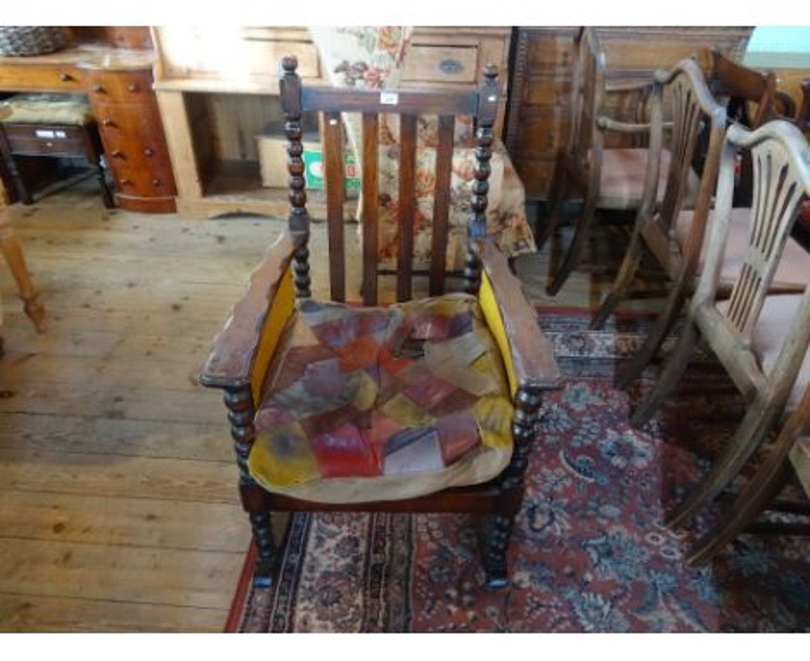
Say whether the spot at pixel (172, 443) sits closer to the lens than the chair seat cushion at (381, 402) does. (Y/N)

N

Say whether the chair front leg at (250, 487) sits closer to the lens than the wooden chair back at (371, 173) does. (Y/N)

Y

Say whether the spot at pixel (698, 414) sits closer to the lens than the spot at pixel (372, 530) does. (Y/N)

N

